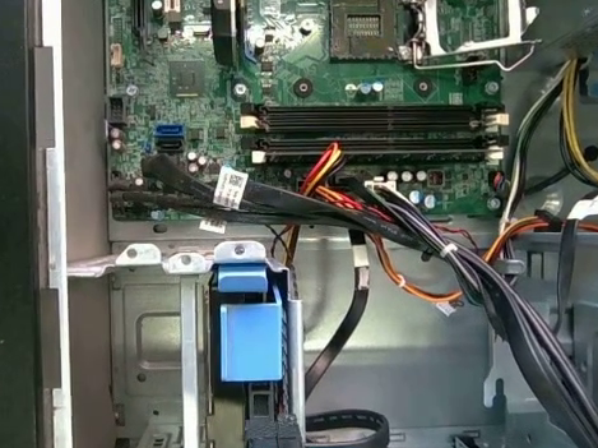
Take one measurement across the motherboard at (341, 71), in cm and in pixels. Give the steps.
Physical span ≈ 24.2 cm
Opposite edges: (107, 71), (500, 71)
Apparent span = 500 − 107 = 393 px
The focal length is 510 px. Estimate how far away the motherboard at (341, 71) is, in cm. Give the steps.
Distance from the camera = focal length × physical span / apparent span = 510 × 24.2 / 393 = 31.4 cm
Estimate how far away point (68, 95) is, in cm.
23.7
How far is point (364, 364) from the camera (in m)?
0.331
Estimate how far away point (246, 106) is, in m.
0.301
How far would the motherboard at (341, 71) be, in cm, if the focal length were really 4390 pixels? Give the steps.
Distance from the camera = focal length × physical span / apparent span = 4390 × 24.2 / 393 = 270.3 cm
